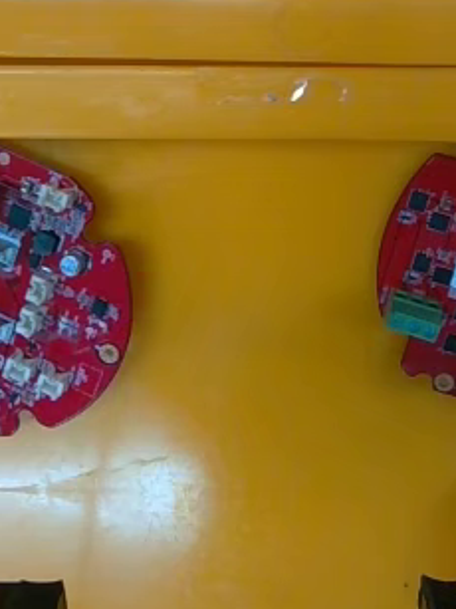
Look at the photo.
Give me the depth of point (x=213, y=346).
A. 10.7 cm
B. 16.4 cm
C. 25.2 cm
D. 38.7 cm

C

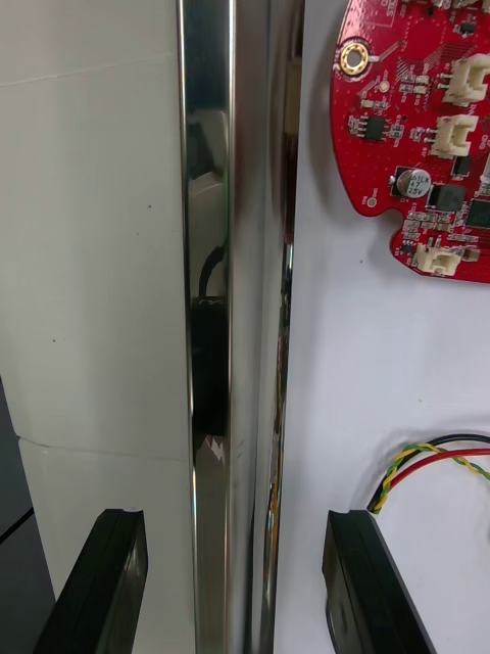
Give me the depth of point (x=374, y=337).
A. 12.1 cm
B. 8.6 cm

A

